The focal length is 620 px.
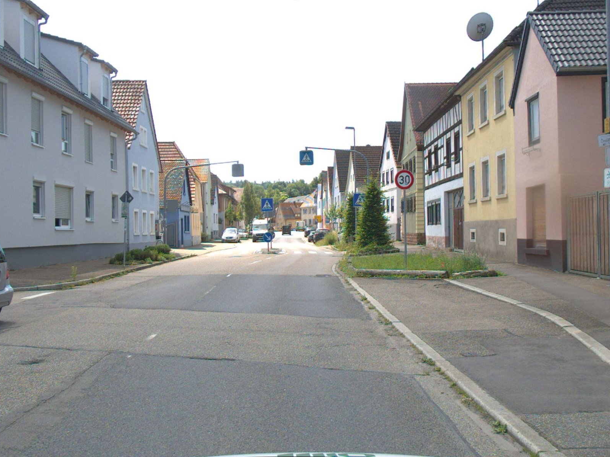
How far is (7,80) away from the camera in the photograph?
67.2ft

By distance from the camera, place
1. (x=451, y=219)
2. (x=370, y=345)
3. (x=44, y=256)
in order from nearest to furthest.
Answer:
(x=370, y=345) → (x=44, y=256) → (x=451, y=219)

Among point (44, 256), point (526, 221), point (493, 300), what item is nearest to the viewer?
point (493, 300)

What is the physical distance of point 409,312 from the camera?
36.6 feet

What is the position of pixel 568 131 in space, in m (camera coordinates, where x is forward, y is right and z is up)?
(16.82, 7.15, 2.50)

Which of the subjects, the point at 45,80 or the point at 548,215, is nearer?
the point at 548,215

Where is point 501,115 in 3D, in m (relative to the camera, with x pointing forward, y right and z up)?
(22.70, 7.21, 3.94)

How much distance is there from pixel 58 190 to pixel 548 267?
18370 mm

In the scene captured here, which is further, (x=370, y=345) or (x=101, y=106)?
(x=101, y=106)

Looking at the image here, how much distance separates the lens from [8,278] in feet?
31.4

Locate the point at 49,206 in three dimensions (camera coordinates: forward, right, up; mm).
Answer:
(23484, -9827, 821)

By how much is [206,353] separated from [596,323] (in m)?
5.43

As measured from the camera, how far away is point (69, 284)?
54.9ft

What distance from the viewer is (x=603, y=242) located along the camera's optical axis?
1461 centimetres

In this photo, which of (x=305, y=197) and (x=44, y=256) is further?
(x=305, y=197)

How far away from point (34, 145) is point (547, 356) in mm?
20371

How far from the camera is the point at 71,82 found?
27.4 meters

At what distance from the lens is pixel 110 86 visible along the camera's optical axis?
31.5m

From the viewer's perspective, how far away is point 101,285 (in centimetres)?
1685

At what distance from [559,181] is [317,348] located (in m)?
11.6

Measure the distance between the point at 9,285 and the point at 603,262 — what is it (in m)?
12.7

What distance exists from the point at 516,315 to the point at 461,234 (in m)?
20.3

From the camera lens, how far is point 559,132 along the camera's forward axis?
55.3ft
